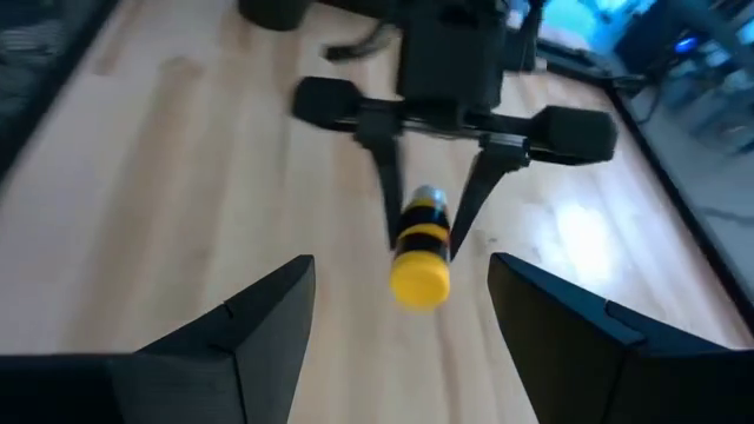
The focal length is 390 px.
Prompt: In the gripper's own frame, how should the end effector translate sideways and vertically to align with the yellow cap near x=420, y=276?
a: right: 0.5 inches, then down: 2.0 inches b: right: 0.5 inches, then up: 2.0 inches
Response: a: right: 0.5 inches, then down: 2.0 inches

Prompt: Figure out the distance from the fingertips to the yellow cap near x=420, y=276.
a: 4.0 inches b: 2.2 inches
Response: a: 4.0 inches

